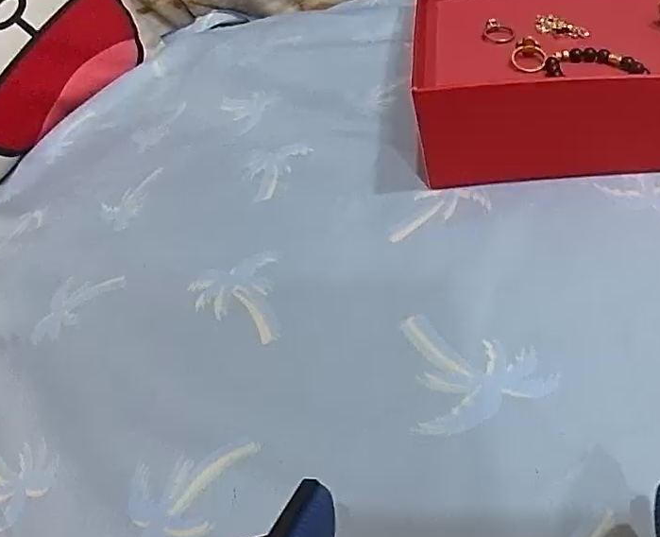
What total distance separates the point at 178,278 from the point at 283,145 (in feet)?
0.348

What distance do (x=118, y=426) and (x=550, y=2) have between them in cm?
37.5

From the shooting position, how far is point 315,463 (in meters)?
0.154

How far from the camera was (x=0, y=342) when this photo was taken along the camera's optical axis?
0.248 meters

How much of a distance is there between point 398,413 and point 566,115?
13.3cm

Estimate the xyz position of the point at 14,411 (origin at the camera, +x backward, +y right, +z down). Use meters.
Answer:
(-0.207, -0.132, 0.052)

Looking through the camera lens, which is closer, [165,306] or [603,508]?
[603,508]

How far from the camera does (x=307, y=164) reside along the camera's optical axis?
289 millimetres

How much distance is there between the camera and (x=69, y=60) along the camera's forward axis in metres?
0.432

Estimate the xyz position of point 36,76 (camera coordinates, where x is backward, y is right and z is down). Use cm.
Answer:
(-41.4, -24.8, -15.6)

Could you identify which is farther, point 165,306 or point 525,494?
point 165,306

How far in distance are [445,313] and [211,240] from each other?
11.9 cm

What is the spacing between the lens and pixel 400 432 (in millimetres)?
155

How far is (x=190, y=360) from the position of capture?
0.201 meters

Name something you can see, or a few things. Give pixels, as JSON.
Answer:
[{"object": "dark bead bracelet", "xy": [600, 58]}]

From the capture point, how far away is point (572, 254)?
0.192 meters

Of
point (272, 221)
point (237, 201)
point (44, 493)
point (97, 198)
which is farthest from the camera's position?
point (97, 198)

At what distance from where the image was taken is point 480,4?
1.261 ft
